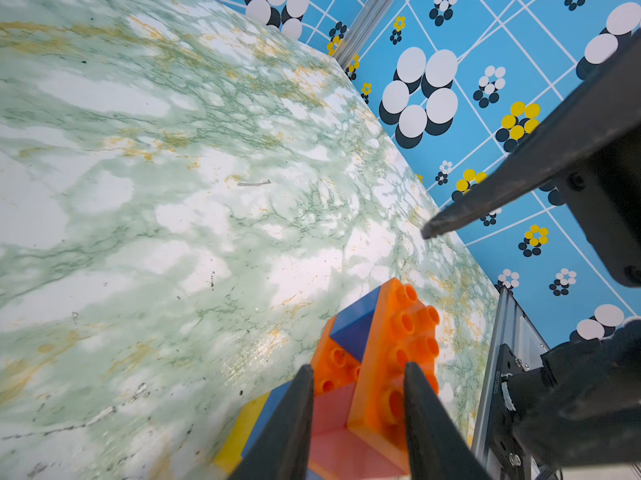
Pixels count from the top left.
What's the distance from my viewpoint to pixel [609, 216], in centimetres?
9.1 centimetres
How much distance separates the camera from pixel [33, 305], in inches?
6.4 inches
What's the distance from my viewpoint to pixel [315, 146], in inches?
16.6 inches
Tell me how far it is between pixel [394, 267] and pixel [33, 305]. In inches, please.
13.6 inches
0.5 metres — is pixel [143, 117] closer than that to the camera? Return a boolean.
true
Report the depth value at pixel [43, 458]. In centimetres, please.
14.1 centimetres
